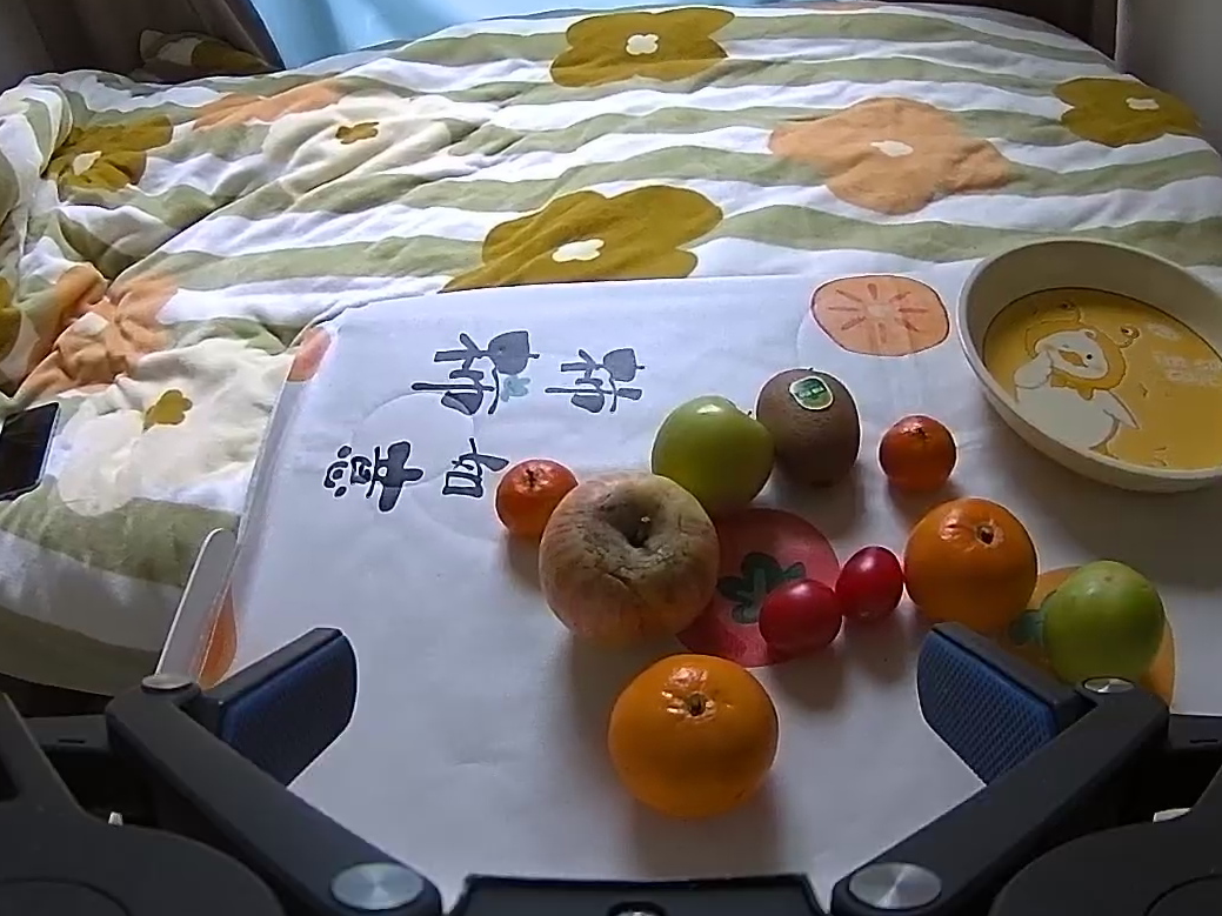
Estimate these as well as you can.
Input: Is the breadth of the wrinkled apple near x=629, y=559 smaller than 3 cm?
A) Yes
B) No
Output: B) No
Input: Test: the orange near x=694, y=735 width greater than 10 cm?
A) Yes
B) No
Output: B) No
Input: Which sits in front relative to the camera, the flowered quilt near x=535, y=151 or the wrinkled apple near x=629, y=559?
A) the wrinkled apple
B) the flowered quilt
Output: A) the wrinkled apple
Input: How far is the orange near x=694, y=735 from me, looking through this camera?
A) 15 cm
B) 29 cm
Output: B) 29 cm
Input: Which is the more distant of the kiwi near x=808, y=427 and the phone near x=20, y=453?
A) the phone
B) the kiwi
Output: A) the phone
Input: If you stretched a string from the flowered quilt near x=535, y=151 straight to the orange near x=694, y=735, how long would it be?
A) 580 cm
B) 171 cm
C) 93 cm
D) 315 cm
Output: C) 93 cm
